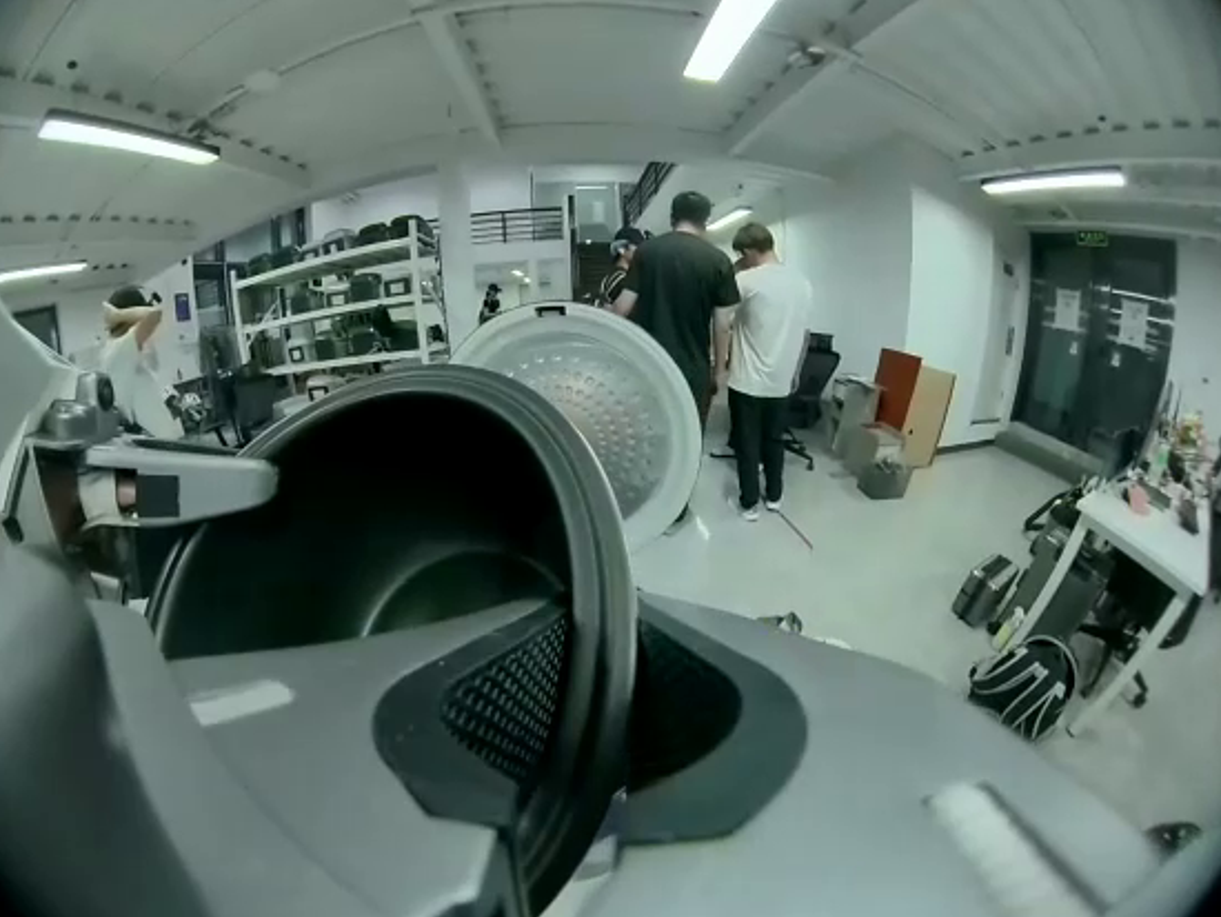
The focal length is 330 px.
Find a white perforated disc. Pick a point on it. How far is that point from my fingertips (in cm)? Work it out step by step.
Where the fingertips would meet: pixel (581, 588), depth: about 10.7 cm
White perforated disc: pixel (616, 398), depth: about 30.5 cm
Ahead = object depth - fingertip depth = 30.5 - 10.7 = 19.8 cm
Right of the fingertips: about 1.9 cm
Down from the fingertips: about -8.2 cm
Distance = sqrt(ahead^2 + right^2 + down^2) = sqrt(19.8^2 + 1.9^2 + (-8.2)^2) = 21.5 cm
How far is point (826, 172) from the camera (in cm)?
246.8
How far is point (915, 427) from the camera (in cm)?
220.6
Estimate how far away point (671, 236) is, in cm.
139.7
